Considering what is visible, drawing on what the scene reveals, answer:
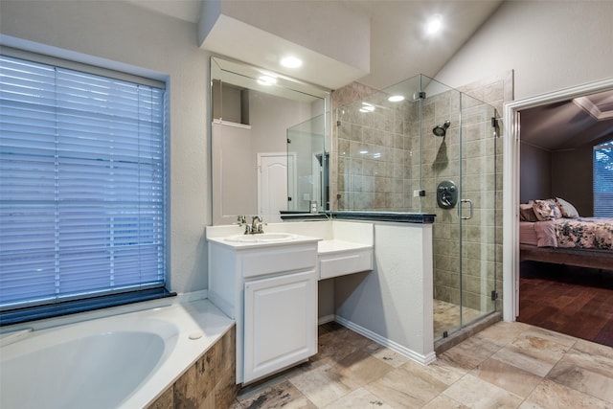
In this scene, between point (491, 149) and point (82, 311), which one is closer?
point (82, 311)

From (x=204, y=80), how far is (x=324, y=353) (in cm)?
211

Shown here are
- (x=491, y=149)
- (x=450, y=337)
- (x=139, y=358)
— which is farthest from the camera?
(x=491, y=149)

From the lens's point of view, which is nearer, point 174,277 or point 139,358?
point 139,358

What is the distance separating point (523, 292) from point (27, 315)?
4653mm

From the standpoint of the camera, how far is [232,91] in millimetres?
2168

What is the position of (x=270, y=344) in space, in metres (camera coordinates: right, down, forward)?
(-0.21, 0.80, 1.65)

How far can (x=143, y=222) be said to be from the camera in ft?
6.47

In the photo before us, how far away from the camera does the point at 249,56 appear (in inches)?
83.0

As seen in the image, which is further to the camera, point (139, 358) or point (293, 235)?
point (293, 235)

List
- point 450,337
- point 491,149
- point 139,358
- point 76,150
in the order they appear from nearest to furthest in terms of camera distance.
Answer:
point 139,358 → point 76,150 → point 450,337 → point 491,149

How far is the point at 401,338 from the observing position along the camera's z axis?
204cm

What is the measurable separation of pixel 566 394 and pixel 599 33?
8.13ft

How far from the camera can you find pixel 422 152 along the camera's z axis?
292 cm

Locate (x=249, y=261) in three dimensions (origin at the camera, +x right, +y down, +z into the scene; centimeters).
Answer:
(-31, 32, 159)

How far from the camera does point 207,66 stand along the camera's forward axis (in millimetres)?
2053

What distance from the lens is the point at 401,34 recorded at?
101 inches

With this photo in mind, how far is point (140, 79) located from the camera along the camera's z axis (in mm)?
1935

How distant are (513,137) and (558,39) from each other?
2.57ft

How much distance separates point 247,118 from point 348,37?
97cm

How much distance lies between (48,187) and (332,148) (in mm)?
2086

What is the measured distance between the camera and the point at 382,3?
2248mm

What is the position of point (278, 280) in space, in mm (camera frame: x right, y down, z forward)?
(-164, 439, 1680)
